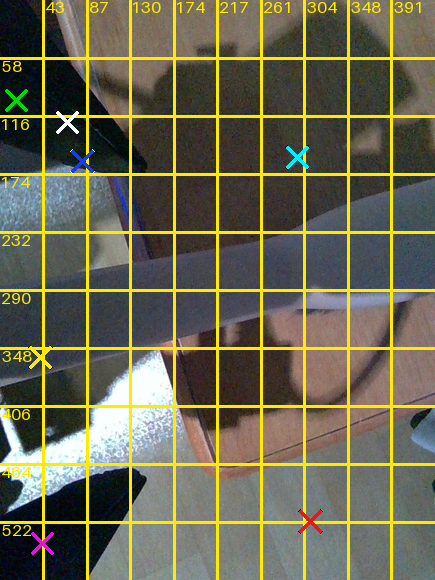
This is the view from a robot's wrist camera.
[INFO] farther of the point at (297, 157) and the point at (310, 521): point at (310, 521)
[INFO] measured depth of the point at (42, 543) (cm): 7.5
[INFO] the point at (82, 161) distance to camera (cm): 9.2
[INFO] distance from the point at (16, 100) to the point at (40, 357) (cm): 6.0
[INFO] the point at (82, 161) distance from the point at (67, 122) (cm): 1.7
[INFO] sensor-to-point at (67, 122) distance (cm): 7.5
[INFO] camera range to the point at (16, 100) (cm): 6.9
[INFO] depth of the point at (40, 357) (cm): 9.3
